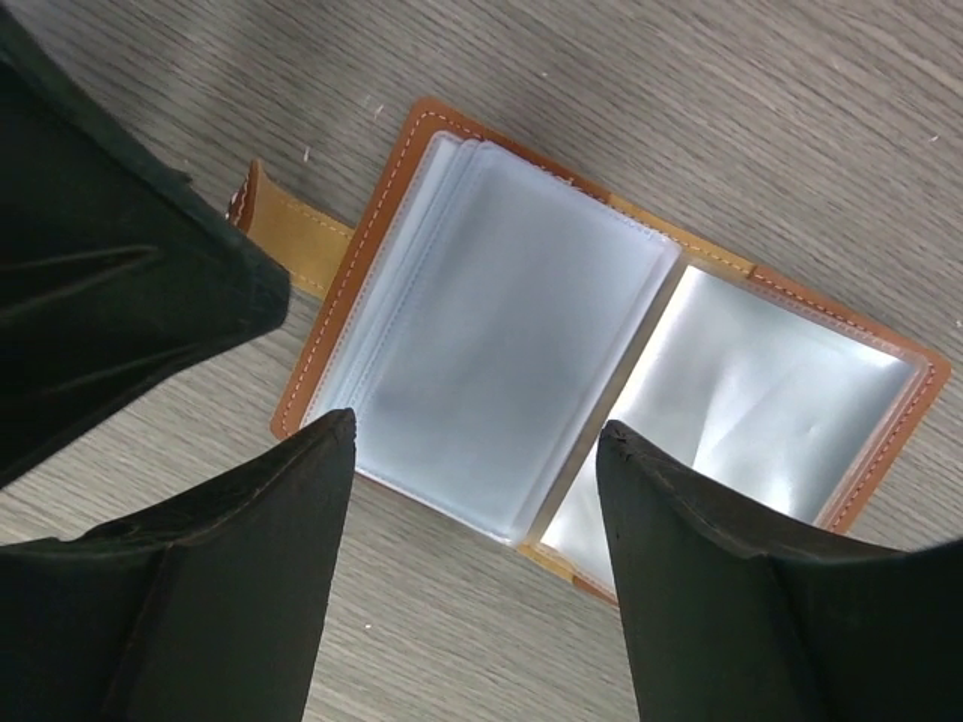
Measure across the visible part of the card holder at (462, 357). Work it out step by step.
True size ≈ 16.9 cm
Edges: (342, 260), (853, 517)
Size in pixels = √((853 − 342)² + (517 − 260)²) = 572 px
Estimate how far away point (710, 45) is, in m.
0.154
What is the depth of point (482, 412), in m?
0.159
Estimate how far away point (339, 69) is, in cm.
15.4
